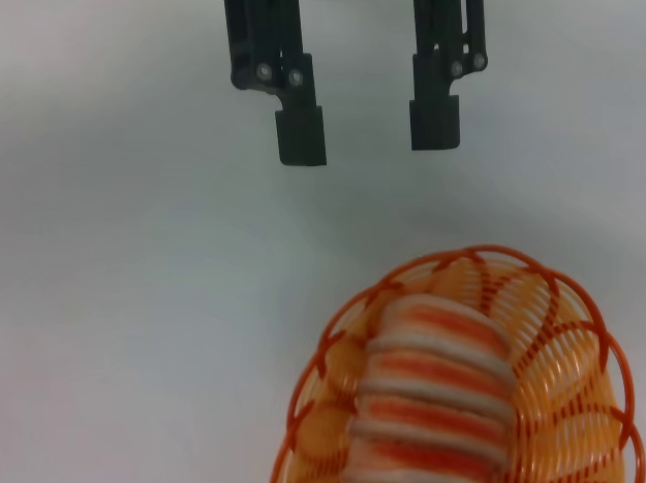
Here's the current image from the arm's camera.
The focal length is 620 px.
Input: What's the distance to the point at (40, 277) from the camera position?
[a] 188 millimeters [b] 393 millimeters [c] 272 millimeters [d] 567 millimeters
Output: [c] 272 millimeters
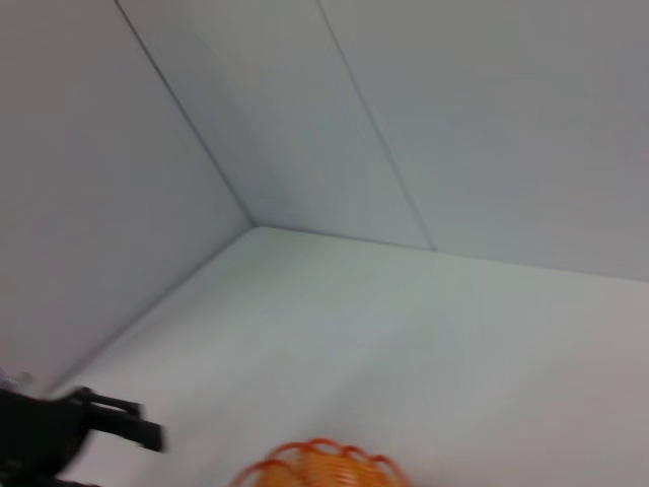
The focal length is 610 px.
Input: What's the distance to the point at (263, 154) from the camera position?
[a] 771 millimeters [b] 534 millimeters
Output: [a] 771 millimeters
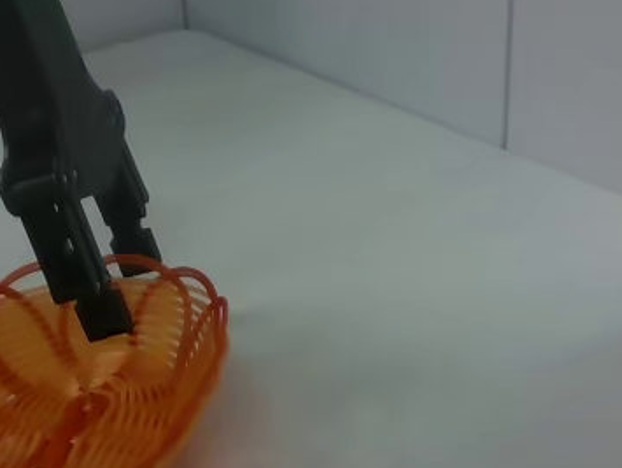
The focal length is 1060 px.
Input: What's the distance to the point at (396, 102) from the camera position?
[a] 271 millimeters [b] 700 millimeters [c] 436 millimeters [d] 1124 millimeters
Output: [b] 700 millimeters
